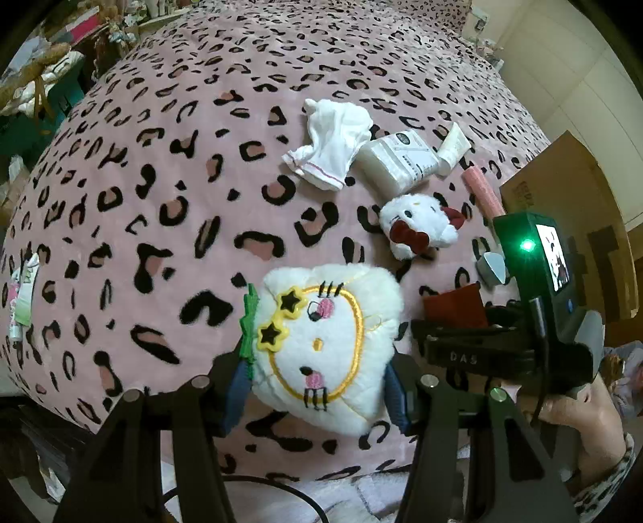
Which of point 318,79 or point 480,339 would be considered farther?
point 318,79

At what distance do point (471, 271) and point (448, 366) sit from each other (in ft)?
0.471

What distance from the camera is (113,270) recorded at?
178 mm

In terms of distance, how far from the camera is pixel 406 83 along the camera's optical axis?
331 mm

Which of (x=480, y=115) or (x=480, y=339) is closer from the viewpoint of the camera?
(x=480, y=339)

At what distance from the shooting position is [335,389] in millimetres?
84

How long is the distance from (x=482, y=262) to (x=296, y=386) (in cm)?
25.9

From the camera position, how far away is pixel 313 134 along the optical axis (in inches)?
8.75

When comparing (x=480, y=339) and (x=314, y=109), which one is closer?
(x=480, y=339)

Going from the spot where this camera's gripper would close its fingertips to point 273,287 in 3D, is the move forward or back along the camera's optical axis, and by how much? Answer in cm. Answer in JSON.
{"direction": "back", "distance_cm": 2.7}

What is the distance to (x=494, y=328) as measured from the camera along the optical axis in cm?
13.1

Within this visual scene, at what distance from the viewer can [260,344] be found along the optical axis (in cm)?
9.2

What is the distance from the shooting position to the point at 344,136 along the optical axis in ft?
0.711

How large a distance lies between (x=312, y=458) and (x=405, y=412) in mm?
147

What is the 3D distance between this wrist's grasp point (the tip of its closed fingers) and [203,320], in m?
0.101

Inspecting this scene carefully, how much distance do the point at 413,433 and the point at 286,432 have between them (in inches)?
5.19

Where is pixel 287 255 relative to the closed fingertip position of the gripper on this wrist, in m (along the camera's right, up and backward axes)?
(-0.024, 0.047, -0.082)

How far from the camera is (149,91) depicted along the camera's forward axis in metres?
0.237

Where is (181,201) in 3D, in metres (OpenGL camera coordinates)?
(-0.131, 0.066, -0.210)

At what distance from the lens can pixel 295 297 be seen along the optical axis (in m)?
0.097

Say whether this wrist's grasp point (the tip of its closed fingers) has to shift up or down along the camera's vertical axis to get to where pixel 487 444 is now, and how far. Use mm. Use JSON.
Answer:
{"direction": "down", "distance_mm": 17}

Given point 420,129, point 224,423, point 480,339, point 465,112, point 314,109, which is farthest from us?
point 465,112

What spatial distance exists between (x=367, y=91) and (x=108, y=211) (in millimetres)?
378

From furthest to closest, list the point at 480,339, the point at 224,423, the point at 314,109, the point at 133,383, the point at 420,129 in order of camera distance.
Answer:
1. the point at 420,129
2. the point at 314,109
3. the point at 133,383
4. the point at 480,339
5. the point at 224,423

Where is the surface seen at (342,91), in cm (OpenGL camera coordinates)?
(3.9, 25.1, -28.4)

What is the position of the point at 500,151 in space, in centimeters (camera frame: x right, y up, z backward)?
(33.6, 21.2, -31.4)

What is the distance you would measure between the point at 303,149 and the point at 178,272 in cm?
16.4
